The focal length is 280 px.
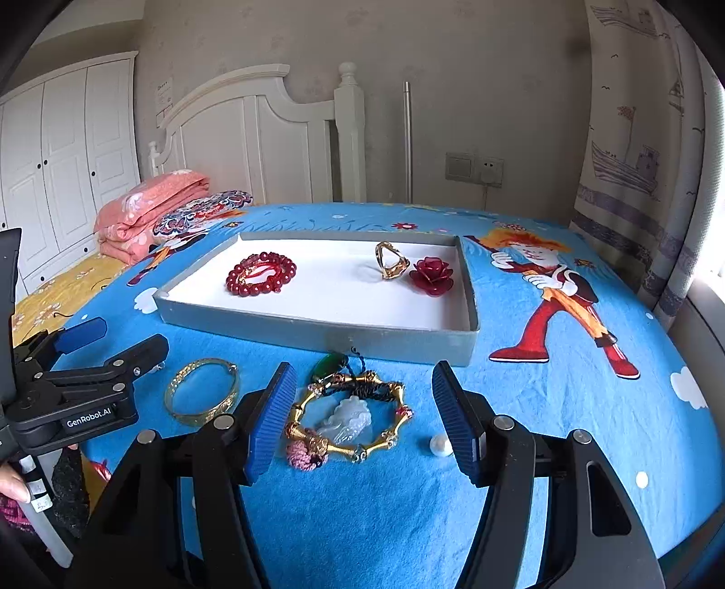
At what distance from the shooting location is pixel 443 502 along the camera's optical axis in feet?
0.349

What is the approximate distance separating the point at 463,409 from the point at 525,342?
15.2 cm

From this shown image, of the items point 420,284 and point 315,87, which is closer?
point 420,284

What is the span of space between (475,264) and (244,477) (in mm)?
315

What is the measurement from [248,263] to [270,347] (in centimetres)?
14.2

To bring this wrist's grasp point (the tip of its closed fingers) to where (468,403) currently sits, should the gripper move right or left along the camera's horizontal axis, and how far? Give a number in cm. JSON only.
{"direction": "right", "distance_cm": 3.3}

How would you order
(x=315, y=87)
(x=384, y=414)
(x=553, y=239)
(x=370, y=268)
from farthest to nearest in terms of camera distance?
(x=315, y=87) > (x=553, y=239) > (x=370, y=268) > (x=384, y=414)

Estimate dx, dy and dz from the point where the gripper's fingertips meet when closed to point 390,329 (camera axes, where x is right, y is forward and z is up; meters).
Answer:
(0.015, 0.043, 0.018)

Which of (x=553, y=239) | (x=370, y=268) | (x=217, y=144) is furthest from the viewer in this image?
(x=217, y=144)

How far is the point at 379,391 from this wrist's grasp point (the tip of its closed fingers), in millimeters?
38

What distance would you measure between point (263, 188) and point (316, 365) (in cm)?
103.7

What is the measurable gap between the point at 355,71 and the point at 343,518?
3.338 ft

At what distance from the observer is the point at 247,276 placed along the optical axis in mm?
298

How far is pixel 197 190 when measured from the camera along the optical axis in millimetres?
1082

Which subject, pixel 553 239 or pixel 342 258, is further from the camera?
pixel 553 239

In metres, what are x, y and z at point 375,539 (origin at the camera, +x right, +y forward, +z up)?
(0.005, 0.093, -0.110)

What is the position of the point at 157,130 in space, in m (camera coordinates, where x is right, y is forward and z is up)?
(-1.384, 1.215, 1.128)

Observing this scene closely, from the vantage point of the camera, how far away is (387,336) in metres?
0.177

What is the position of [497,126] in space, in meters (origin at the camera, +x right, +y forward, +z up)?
(0.380, 0.621, 0.496)

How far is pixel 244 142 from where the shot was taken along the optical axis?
94.7cm

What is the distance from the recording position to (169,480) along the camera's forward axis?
5.3 centimetres

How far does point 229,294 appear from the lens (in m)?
0.273

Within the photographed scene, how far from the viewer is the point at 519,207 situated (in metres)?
0.712

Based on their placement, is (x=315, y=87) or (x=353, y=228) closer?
(x=353, y=228)

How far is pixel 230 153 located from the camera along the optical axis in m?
1.002

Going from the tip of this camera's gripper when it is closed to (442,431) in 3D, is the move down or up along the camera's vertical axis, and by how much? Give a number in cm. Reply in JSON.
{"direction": "down", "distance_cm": 3.8}

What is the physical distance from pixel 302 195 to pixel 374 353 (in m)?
0.916
